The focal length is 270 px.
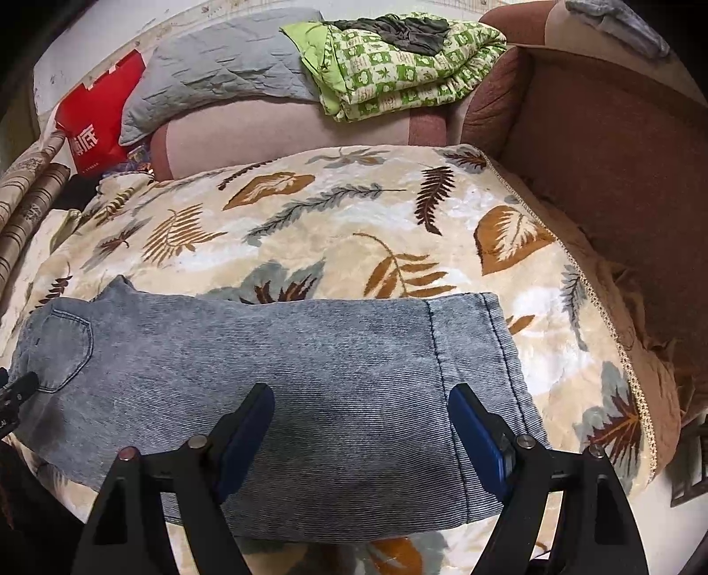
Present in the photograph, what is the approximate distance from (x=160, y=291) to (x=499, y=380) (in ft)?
1.14

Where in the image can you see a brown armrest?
(597, 155)

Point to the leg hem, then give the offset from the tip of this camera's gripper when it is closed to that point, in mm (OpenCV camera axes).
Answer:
(482, 354), offset (90, -5, 55)

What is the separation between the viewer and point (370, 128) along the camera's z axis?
51.6cm

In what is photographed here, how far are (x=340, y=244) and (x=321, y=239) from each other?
0.114 ft

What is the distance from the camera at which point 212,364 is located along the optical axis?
17.9 cm

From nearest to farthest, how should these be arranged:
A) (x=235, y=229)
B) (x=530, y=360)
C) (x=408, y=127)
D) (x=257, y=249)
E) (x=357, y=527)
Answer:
1. (x=357, y=527)
2. (x=530, y=360)
3. (x=257, y=249)
4. (x=235, y=229)
5. (x=408, y=127)

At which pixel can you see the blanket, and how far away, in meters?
(354, 220), 0.284 meters

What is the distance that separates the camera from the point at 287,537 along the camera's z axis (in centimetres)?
11.3

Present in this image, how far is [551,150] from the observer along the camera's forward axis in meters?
0.39

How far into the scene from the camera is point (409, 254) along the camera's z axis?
275 millimetres

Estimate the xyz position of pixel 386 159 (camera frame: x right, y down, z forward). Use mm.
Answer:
(56, -299, 473)

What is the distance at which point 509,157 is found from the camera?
52.3 cm

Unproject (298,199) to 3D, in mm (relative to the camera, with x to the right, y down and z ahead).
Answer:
(-88, -164, 368)

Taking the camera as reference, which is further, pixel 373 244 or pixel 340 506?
pixel 373 244

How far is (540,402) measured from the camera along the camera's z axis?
0.17m

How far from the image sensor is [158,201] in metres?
0.42

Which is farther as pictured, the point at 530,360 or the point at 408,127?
the point at 408,127

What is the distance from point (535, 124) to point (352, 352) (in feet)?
2.17

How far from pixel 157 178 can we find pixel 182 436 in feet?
2.46
